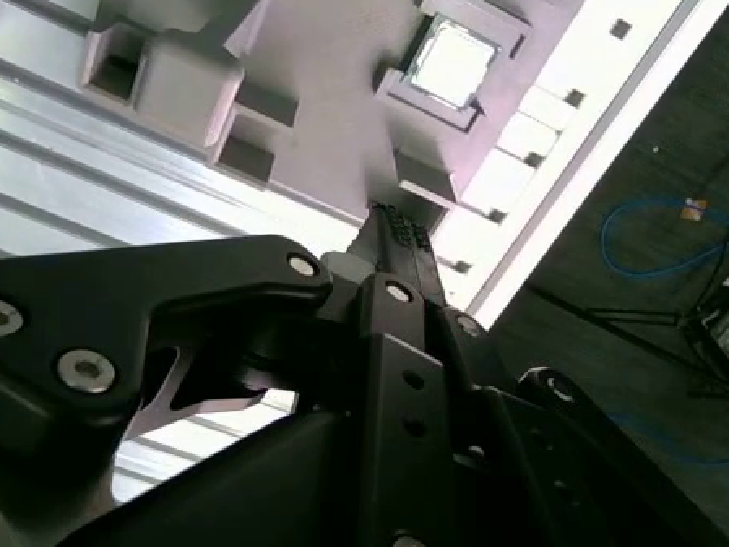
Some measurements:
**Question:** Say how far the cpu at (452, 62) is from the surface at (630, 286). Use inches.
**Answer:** 48.6 inches.

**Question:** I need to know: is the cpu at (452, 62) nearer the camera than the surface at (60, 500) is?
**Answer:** Nope.

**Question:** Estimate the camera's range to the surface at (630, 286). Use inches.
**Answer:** 56.1 inches.

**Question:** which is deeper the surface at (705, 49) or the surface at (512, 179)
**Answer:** The surface at (705, 49).

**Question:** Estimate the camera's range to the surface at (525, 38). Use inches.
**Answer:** 12.6 inches.

